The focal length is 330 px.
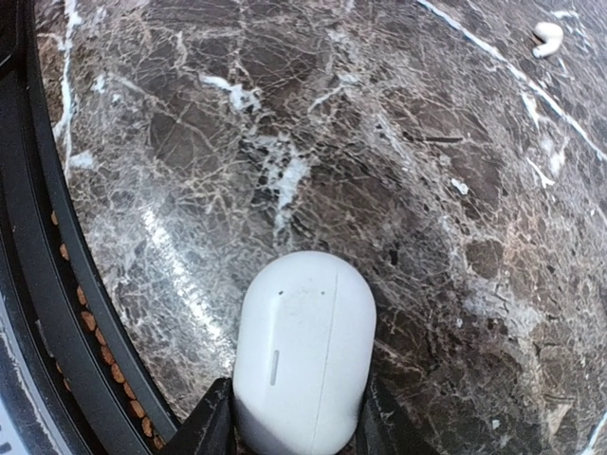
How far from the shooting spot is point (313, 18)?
13.2cm

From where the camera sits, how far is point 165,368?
0.103m

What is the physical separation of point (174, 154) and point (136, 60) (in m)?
0.061

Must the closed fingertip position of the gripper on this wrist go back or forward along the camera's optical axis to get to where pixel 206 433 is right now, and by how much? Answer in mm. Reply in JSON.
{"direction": "back", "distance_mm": 27}

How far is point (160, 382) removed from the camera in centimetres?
10.2

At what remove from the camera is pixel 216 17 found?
0.439 feet

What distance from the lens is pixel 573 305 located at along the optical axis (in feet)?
0.335

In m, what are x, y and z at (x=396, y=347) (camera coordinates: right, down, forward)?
(0.035, 0.041, 0.103)

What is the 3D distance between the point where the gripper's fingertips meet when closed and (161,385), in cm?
4.9

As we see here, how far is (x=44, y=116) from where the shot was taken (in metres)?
0.127

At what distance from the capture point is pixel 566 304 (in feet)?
0.337

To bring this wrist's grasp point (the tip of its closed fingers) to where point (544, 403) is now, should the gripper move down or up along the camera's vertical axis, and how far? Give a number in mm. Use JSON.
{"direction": "down", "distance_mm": 22}

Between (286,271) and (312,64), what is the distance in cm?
9.0

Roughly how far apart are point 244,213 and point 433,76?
0.101 metres

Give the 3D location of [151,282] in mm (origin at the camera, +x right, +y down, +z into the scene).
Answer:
(-52, 20, 110)

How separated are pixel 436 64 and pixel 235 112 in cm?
9.2

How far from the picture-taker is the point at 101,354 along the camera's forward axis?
10.6 centimetres

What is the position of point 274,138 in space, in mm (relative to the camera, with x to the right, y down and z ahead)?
(-7, -34, 119)

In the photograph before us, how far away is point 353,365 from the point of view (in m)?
0.082

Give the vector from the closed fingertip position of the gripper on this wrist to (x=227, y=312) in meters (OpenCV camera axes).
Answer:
(-0.023, -0.023, 0.013)

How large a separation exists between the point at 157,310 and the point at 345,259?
69mm

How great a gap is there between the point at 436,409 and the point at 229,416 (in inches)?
2.85

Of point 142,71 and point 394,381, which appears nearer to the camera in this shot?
point 394,381

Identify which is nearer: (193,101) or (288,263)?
(288,263)

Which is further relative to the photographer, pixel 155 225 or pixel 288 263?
pixel 155 225
